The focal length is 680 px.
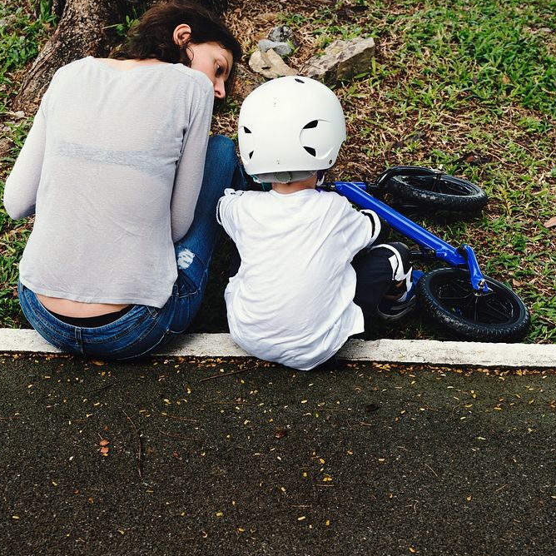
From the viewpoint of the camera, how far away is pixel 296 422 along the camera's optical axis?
9.57ft

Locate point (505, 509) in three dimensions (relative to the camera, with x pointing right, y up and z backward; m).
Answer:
(0.85, -0.87, -2.58)

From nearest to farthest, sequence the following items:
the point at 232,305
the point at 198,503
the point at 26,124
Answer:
the point at 198,503 < the point at 232,305 < the point at 26,124

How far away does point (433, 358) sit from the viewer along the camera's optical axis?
130 inches

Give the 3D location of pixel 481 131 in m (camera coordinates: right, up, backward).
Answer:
(1.35, 0.97, -4.57)

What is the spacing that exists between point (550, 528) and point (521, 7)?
4.47 meters

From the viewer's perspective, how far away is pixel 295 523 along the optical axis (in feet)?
8.16

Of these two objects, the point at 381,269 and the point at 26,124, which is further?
the point at 26,124

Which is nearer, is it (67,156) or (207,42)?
(67,156)

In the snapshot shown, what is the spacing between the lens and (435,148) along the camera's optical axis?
4456 mm

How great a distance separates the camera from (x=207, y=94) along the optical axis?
116 inches

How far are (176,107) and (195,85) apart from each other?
156 millimetres

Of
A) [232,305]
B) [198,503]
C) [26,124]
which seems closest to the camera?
[198,503]

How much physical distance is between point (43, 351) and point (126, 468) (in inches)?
34.9

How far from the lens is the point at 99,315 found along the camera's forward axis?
9.41ft

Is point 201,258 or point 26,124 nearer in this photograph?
point 201,258

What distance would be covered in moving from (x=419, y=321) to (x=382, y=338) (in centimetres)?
25

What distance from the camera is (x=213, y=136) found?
11.4ft

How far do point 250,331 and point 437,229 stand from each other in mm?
1536

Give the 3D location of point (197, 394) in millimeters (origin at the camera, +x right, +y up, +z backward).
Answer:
(-364, -529, -3051)

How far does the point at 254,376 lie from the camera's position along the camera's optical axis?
3.18 meters

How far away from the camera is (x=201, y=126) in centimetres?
292

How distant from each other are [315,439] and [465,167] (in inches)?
90.9
